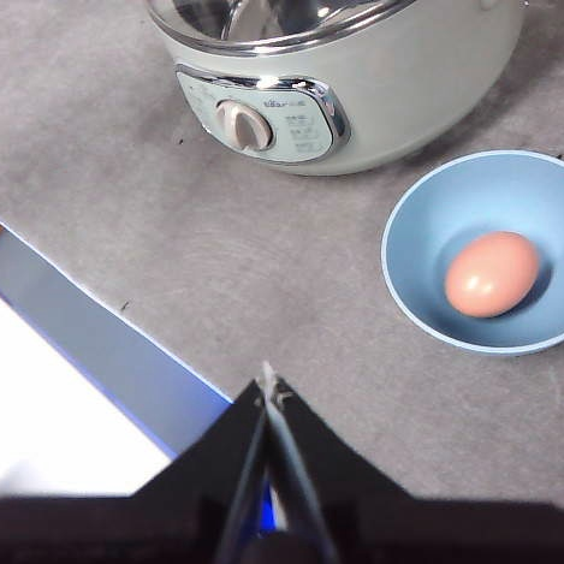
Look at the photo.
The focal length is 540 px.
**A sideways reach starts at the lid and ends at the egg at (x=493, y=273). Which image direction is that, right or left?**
right

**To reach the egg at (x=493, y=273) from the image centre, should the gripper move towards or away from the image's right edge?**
towards

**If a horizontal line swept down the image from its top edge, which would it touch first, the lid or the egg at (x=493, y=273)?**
the lid

